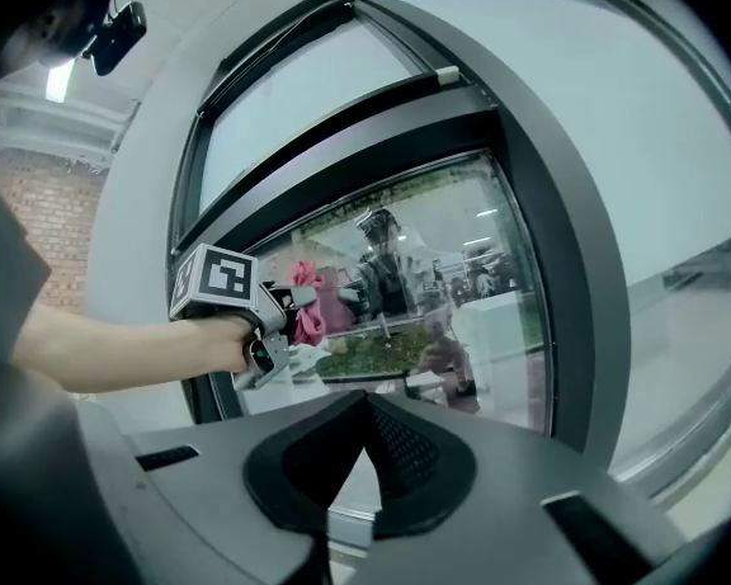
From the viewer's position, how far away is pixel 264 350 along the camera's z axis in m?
0.19

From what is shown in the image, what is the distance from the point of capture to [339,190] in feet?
1.05

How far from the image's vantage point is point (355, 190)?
1.070 feet

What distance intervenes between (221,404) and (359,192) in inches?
30.42

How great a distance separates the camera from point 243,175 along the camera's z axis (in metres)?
0.31

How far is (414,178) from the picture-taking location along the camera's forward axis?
30.4 centimetres

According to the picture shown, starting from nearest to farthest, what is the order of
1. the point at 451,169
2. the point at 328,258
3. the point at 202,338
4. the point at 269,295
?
the point at 202,338, the point at 269,295, the point at 451,169, the point at 328,258

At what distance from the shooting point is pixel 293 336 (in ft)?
0.87

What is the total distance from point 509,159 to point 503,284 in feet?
0.63

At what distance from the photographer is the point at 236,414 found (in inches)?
21.65

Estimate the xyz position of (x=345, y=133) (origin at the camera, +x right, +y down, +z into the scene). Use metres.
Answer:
(-0.031, -0.242, 0.245)

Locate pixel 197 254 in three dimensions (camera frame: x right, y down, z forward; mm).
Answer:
(-159, -37, 147)

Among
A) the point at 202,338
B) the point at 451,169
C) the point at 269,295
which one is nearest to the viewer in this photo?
the point at 202,338

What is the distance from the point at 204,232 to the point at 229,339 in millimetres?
400

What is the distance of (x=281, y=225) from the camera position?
1.260ft

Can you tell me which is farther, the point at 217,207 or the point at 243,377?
the point at 217,207

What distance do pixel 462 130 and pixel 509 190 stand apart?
0.12m

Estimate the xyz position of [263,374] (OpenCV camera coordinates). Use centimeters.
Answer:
(-10.8, 8.6, 17.8)

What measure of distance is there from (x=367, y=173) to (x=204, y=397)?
31.10 inches

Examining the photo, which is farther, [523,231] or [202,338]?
[523,231]

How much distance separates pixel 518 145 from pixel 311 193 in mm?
320

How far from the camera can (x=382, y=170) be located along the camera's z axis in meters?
0.29

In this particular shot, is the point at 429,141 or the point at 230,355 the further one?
the point at 429,141
